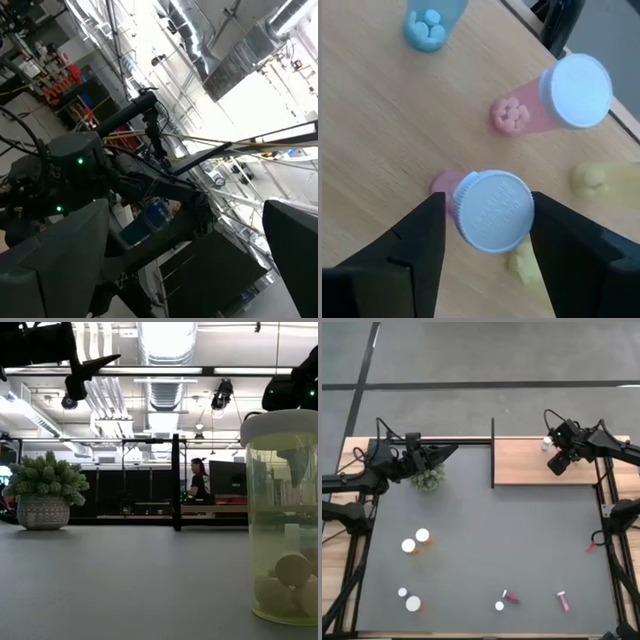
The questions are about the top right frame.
true width of the pink bottle at [489, 210]	0.025 m
